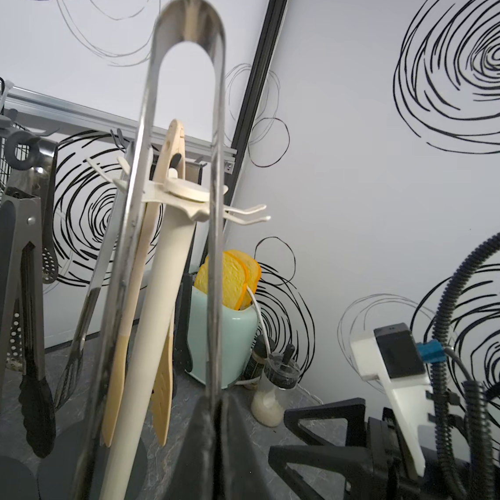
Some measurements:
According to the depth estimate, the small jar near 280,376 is 523 mm from the camera.
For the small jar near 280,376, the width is 60 mm.
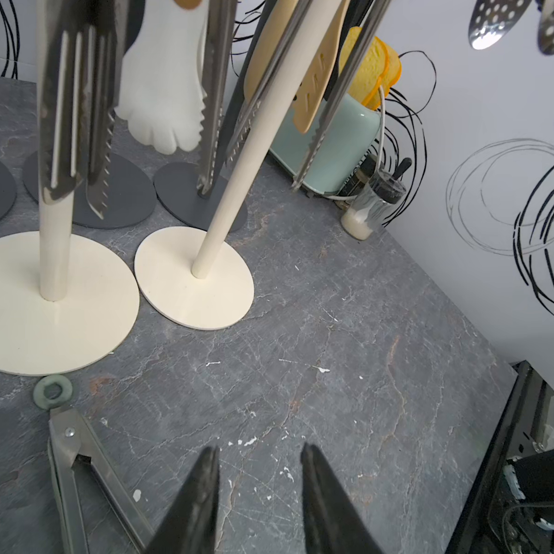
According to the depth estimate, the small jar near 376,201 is 546 mm from the camera.
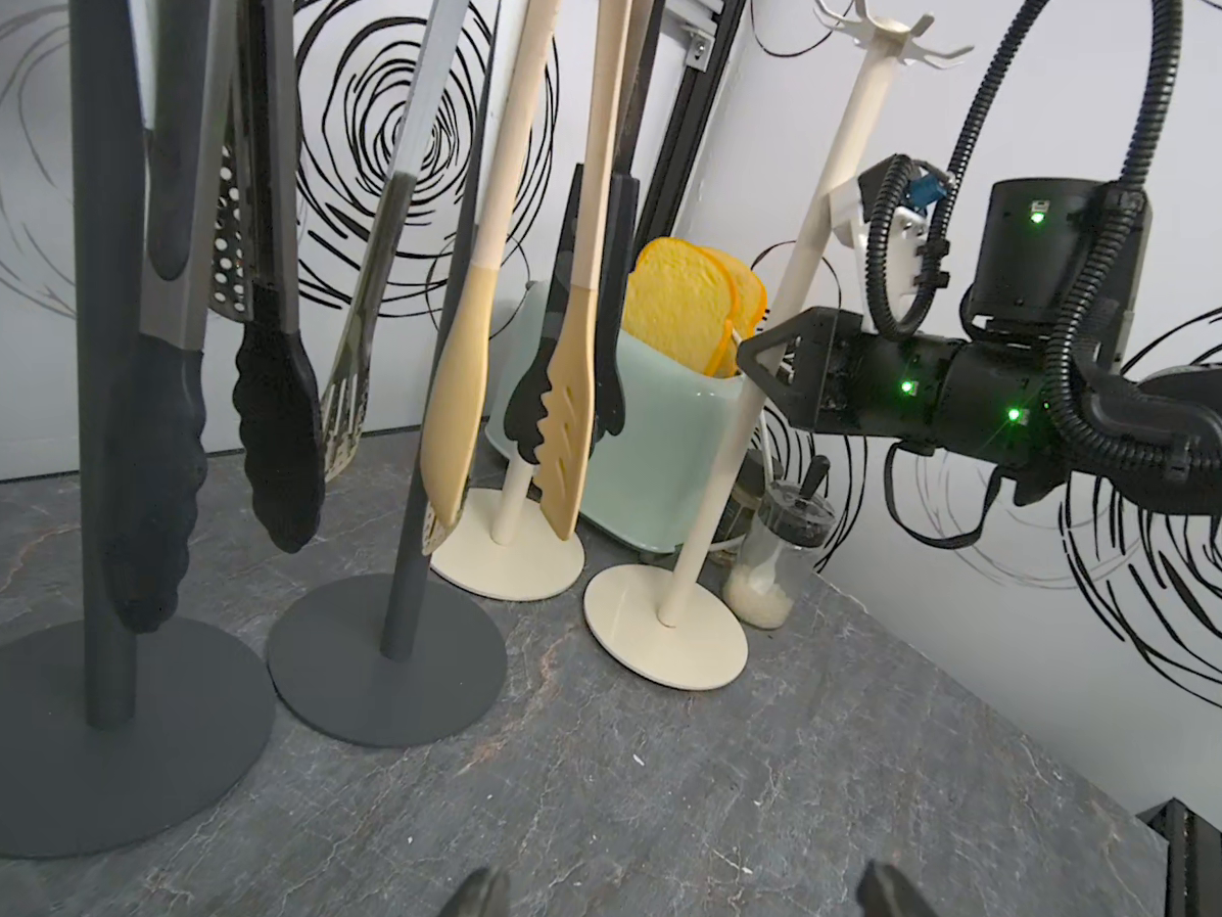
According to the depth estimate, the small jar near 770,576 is 598 mm from the camera.
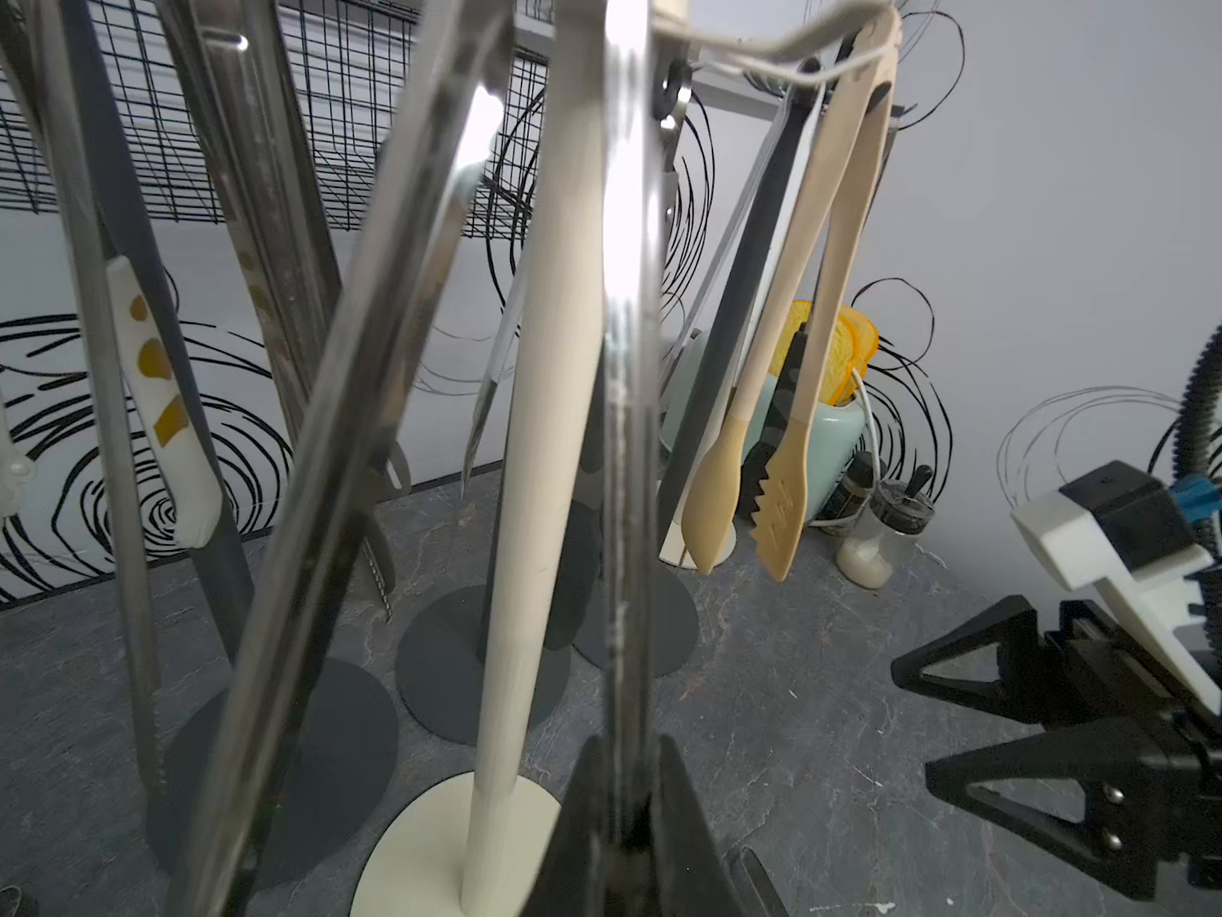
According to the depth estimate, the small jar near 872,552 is 594 mm from the camera.
